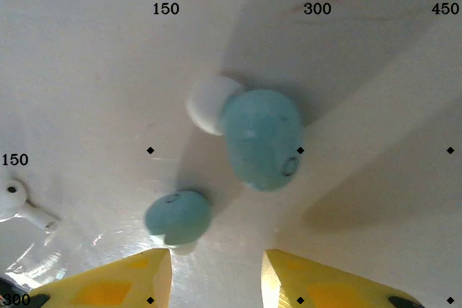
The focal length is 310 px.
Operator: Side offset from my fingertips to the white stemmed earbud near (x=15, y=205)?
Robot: 3.6 inches left
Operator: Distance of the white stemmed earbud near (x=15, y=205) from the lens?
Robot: 5.4 inches
